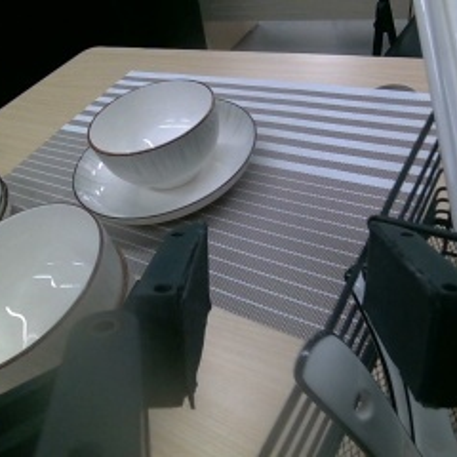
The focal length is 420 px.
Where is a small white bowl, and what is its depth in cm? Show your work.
Pixel: (153, 130)
Endpoints: (88, 134), (218, 134)
Size in the image = 218 - 88 = 130 px
Real size: about 11.5 cm
Depth = focal length * real size / size in the image = 420 * 11.5 / 130 = 37.2 cm
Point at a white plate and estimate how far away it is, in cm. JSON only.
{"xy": [136, 204], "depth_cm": 38.8}
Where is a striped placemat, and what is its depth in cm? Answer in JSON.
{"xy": [336, 132], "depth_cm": 41.2}
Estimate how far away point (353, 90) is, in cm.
45.8
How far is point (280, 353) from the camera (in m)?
0.266
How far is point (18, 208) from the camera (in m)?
0.433
